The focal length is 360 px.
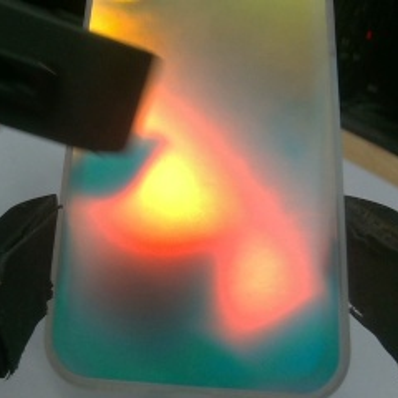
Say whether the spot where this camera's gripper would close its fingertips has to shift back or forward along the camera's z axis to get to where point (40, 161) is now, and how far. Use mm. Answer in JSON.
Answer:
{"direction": "forward", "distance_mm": 226}

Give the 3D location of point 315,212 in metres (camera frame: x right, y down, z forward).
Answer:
(0.028, 0.003, 0.090)

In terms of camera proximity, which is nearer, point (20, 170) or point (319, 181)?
point (319, 181)

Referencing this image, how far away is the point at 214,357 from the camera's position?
8.4 cm

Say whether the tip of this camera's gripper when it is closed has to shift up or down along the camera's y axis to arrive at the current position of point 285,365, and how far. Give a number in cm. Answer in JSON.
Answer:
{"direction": "down", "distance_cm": 3.2}

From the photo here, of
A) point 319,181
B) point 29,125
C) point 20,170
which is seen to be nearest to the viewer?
point 29,125

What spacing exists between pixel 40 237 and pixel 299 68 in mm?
77

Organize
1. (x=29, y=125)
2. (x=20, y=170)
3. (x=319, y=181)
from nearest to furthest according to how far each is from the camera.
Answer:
(x=29, y=125) → (x=319, y=181) → (x=20, y=170)

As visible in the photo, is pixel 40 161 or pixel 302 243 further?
pixel 40 161

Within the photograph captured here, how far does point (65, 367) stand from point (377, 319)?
71 millimetres

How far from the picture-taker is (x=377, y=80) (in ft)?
6.271

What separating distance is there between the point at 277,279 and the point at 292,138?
35 mm

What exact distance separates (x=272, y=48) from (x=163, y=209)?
52 millimetres

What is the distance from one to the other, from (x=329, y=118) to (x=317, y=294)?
45 millimetres

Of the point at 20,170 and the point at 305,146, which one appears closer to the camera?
the point at 305,146

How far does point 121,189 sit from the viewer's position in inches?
3.54

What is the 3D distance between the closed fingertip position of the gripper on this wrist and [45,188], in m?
0.242

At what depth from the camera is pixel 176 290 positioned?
86mm

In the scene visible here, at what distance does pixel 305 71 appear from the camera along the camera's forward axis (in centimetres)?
9.8

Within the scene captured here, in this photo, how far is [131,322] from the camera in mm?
85

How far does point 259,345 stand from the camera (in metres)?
0.085

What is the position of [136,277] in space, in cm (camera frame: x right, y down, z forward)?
(-1.5, 1.9, 8.7)

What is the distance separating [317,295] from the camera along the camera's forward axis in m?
0.086

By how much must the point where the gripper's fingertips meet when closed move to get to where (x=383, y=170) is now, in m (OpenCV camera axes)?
(0.223, -0.041, 0.343)

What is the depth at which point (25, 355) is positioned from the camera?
20.8 centimetres

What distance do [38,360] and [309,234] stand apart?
0.192 metres

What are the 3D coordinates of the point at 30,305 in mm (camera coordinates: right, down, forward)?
(-35, 22, 71)
